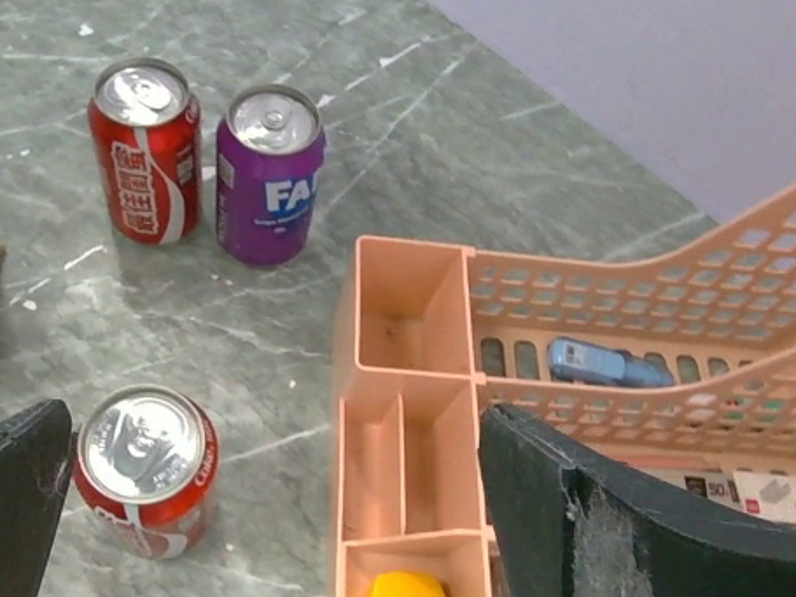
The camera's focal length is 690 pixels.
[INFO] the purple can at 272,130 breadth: 59 millimetres
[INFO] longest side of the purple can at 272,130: 117 millimetres
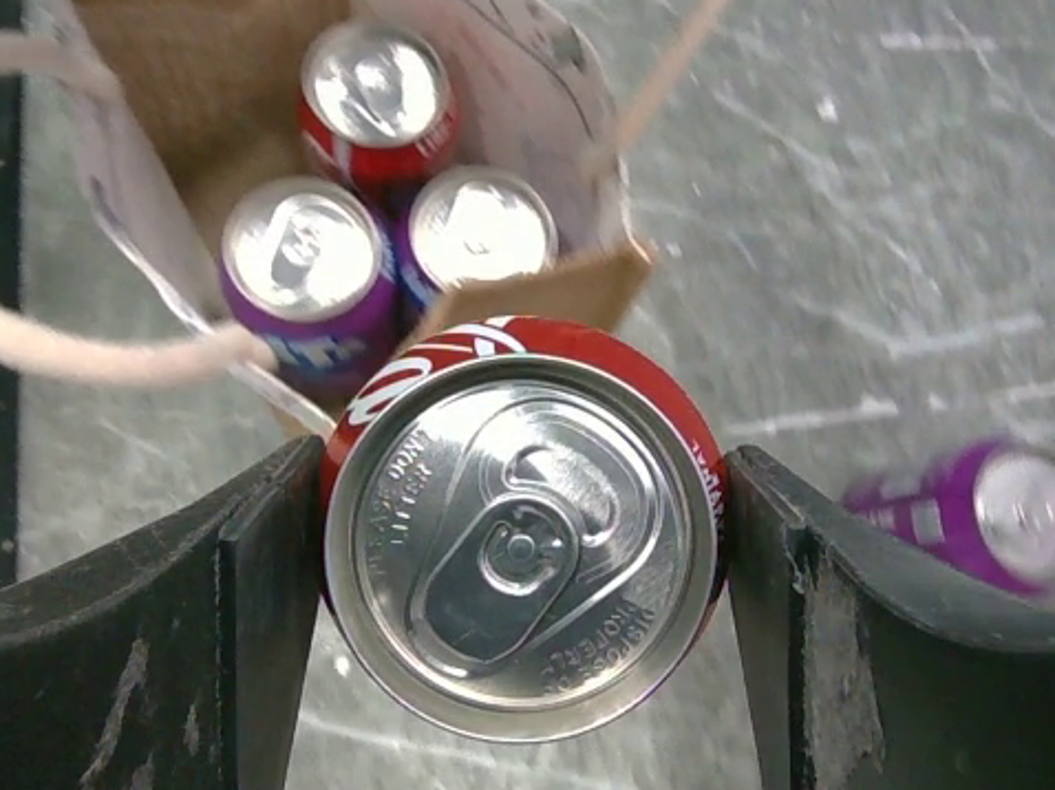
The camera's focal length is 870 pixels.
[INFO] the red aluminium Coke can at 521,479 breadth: 56 millimetres
